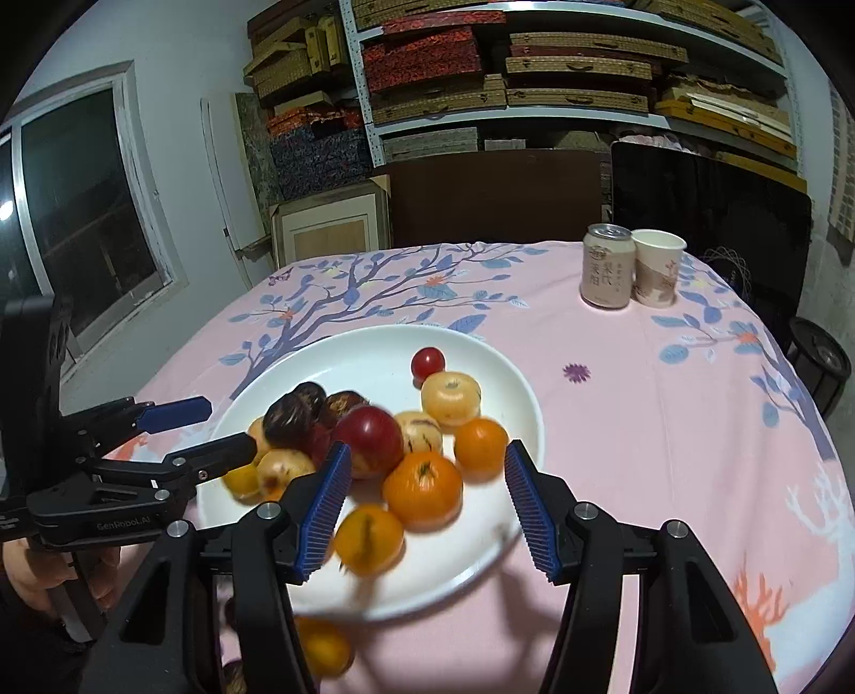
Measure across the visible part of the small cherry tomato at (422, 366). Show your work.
Actual size ~ 3.1 cm
Opposite edges: (412, 374), (441, 352)
Size in the image = sqrt((441 - 412)**2 + (374 - 352)**2) = 36 px
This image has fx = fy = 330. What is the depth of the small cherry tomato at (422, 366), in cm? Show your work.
Depth = focal length * actual size / size in the image = 330 * 3.1 / 36 = 28.4 cm
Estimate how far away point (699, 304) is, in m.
0.314
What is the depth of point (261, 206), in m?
1.372
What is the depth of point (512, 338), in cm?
33.3
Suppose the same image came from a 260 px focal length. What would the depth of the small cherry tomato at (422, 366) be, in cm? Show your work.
Depth = focal length * actual size / size in the image = 260 * 3.1 / 36 = 22.4 cm
